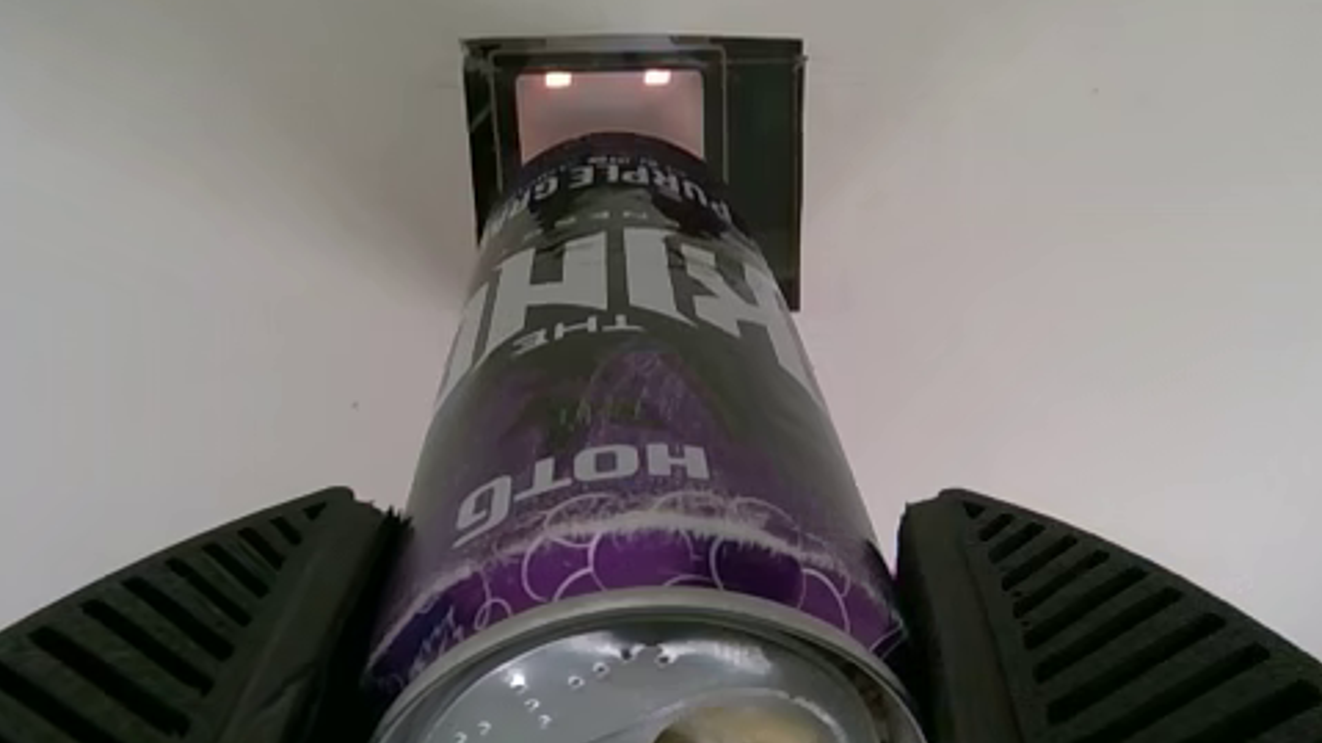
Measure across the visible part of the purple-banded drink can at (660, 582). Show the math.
Real size ≈ 4.7 cm
Edges: (405, 552), (892, 610)
Size in the image = √((892 − 405)² + (610 − 552)²) = 490 px
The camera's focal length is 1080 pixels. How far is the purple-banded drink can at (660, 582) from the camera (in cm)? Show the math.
Distance from the camera = focal length × real size / size in the image = 1080 × 4.7 / 490 = 10.4 cm
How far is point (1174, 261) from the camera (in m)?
0.26
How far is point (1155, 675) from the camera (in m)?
0.09
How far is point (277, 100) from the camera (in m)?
0.21
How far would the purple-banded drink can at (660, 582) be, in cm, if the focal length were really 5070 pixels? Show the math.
Distance from the camera = focal length × real size / size in the image = 5070 × 4.7 / 490 = 48.6 cm
